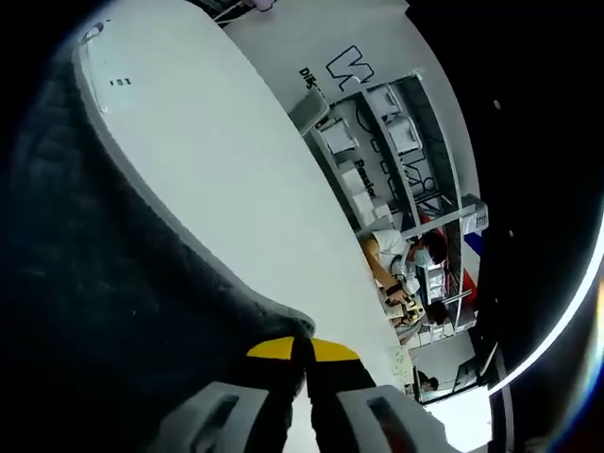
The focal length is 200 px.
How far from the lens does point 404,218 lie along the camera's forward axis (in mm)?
2399

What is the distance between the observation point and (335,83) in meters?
1.63

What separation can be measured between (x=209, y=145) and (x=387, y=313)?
929 millimetres

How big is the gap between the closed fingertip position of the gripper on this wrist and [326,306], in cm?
15.5

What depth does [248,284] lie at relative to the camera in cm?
15.8

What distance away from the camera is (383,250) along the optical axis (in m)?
1.08

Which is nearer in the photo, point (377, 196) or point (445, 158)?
point (445, 158)

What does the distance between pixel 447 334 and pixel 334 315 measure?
16.913ft

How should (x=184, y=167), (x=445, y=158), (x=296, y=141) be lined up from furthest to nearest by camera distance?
(x=445, y=158) → (x=296, y=141) → (x=184, y=167)

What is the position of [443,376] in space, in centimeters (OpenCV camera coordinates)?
(322.7, 302.7, 294.7)

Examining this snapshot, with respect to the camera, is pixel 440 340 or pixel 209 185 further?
pixel 440 340

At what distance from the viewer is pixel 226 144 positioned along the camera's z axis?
0.632 feet

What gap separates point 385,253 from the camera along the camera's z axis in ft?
3.57

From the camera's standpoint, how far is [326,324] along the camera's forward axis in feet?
0.84

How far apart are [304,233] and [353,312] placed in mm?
207

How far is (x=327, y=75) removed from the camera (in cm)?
157.8

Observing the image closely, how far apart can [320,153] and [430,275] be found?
7.074 feet

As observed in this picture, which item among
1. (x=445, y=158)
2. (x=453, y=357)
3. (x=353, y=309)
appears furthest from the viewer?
(x=453, y=357)

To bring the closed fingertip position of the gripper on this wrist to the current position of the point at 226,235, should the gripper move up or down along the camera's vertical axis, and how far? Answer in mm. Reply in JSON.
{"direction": "up", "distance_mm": 63}

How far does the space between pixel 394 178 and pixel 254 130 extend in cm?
236.3

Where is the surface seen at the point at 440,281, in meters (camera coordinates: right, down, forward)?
(2.005, 0.544, 2.364)

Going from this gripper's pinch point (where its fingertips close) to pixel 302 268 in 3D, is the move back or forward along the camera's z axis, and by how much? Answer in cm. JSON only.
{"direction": "forward", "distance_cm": 12.6}

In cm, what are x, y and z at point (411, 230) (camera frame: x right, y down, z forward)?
(112.4, -14.1, 184.6)

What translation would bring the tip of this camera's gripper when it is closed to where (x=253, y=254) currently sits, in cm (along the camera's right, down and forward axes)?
(-5.6, -4.6, 5.0)

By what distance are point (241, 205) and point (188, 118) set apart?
0.11 meters

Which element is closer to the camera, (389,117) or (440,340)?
(389,117)

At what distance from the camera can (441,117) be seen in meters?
1.62
